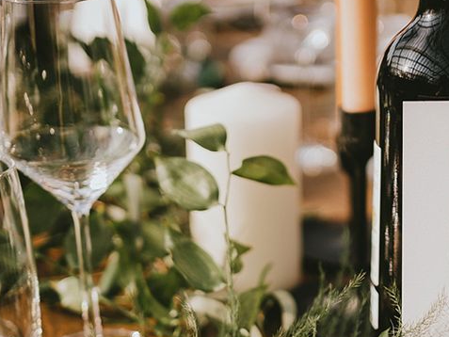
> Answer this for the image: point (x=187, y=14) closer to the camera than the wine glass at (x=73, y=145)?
No.
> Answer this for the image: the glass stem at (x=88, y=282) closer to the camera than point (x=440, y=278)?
No.
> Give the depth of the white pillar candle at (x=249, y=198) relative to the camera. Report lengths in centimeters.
I'd say 88.7 centimeters.
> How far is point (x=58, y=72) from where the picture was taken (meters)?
Maybe 0.755 meters.
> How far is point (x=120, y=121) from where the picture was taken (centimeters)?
It's 77.3 centimeters away.
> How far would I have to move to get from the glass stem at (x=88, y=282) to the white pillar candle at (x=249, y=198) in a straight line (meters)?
I get 0.129 meters.
